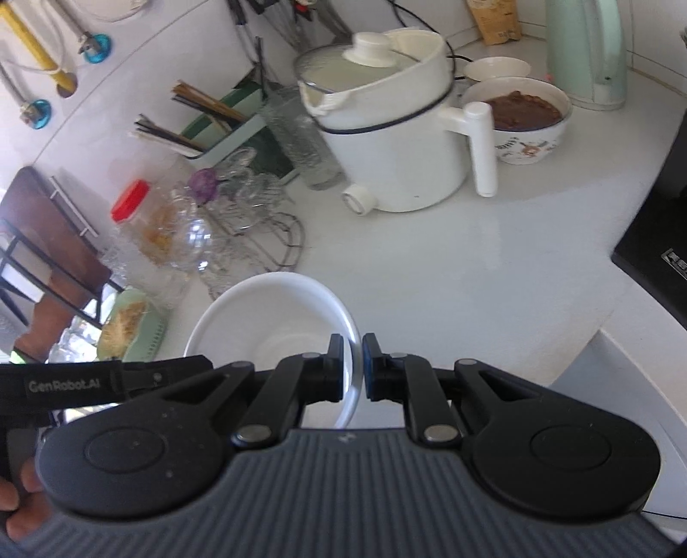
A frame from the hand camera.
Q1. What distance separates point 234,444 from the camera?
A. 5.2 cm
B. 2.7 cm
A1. A

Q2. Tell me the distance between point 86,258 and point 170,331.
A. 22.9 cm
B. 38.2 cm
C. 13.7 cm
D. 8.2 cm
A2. A

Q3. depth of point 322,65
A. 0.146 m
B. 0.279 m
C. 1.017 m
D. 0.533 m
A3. B

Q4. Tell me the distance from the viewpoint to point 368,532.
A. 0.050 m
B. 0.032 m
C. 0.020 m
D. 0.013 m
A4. B

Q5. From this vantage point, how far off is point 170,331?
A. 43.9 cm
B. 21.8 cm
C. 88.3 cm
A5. A

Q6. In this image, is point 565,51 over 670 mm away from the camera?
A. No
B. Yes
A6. A

